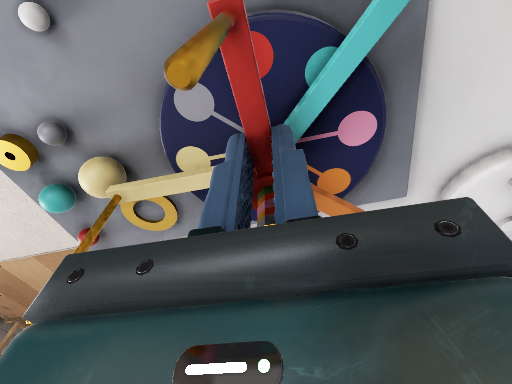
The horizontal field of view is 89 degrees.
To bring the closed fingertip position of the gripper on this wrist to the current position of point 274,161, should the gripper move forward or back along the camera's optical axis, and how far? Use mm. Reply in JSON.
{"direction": "back", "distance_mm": 35}

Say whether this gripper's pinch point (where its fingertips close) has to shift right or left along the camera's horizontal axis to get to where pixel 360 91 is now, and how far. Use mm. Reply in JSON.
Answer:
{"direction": "right", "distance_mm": 68}

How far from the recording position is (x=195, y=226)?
0.302 m

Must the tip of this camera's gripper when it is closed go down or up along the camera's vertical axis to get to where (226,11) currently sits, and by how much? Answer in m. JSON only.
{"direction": "up", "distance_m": 0.039}

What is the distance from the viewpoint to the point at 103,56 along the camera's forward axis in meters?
0.189

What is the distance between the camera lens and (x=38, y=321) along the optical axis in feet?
0.214

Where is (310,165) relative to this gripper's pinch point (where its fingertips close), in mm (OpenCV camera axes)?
(42, 5, 69)

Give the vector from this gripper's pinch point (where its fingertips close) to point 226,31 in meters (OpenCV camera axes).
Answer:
(-0.013, -0.022, -0.071)

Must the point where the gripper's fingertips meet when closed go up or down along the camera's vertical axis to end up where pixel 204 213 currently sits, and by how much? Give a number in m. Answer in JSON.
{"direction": "down", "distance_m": 0.035}

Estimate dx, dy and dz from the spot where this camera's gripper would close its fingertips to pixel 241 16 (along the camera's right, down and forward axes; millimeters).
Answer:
(-10, -43, -45)

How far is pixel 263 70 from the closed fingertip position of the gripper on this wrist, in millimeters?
58

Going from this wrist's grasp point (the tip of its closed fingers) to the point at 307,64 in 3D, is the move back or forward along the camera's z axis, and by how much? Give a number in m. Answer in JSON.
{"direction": "forward", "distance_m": 0.020}

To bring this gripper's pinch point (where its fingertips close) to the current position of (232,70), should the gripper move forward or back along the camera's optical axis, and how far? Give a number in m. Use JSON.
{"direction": "back", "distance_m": 0.032}

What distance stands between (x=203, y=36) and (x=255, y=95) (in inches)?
2.75

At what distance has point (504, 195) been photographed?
0.820 feet

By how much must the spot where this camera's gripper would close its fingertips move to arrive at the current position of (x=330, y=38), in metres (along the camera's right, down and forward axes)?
(0.042, -0.067, 0.010)

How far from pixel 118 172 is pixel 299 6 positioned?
0.193 m

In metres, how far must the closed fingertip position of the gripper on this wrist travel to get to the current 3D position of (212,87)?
0.064

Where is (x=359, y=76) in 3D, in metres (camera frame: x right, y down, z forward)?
(0.069, -0.077, 0.174)
